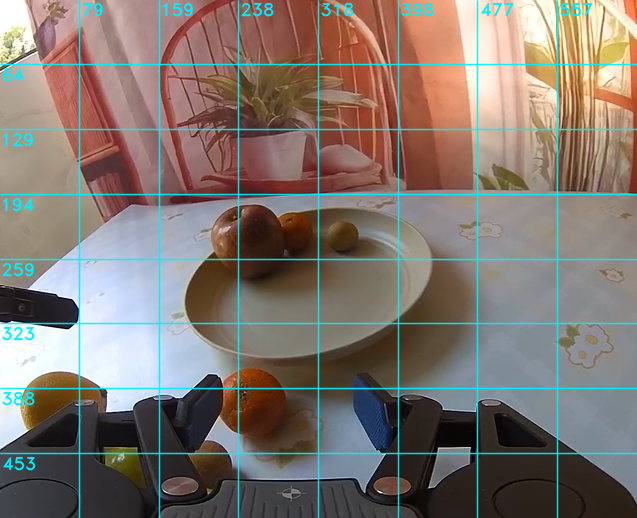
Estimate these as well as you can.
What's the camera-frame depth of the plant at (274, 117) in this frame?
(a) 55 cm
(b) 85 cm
a
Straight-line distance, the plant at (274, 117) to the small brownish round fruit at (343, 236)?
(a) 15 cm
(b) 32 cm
b
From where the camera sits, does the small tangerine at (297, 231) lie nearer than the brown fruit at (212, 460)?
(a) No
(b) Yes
a
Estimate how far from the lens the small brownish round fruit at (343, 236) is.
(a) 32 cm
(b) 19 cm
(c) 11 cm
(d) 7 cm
a
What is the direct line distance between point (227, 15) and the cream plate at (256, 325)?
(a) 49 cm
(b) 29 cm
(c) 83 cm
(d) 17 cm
a
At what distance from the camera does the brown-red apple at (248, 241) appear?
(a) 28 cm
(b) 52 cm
a
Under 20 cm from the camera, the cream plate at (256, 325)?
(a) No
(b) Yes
a
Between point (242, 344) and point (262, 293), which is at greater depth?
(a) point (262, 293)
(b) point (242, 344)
a
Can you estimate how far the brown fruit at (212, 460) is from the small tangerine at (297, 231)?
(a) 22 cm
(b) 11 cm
a
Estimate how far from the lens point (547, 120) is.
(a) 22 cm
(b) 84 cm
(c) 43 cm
c
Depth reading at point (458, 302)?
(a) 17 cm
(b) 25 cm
b
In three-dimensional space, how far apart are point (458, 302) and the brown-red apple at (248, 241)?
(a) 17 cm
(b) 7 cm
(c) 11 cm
a
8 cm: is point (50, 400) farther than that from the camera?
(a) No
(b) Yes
b
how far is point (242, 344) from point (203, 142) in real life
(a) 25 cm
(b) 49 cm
b
